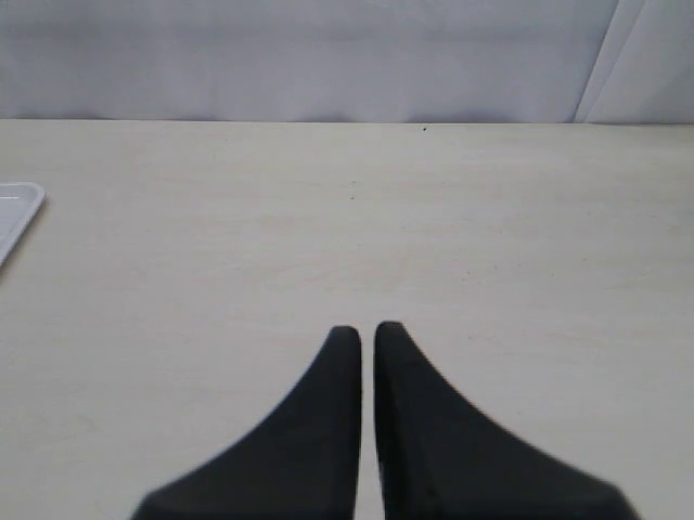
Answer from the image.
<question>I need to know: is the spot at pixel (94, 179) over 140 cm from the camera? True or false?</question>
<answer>false</answer>
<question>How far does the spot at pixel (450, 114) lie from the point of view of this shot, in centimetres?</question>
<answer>approx. 71.0 cm</answer>
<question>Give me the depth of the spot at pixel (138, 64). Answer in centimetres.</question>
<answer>approx. 67.3 cm</answer>
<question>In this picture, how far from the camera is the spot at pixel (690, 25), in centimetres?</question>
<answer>approx. 64.3 cm</answer>
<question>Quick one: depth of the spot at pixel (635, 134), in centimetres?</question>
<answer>approx. 69.3 cm</answer>
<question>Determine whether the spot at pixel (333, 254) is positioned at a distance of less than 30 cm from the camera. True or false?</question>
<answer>false</answer>
